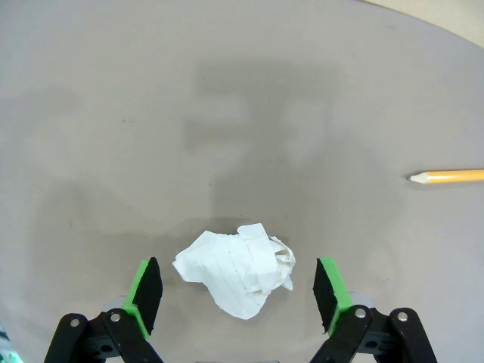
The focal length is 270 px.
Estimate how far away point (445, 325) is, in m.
0.178
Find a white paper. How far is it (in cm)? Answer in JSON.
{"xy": [240, 266], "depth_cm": 13.0}
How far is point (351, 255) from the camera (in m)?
0.162
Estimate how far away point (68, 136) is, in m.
0.148
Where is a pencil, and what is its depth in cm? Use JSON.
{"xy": [448, 175], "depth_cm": 14.5}
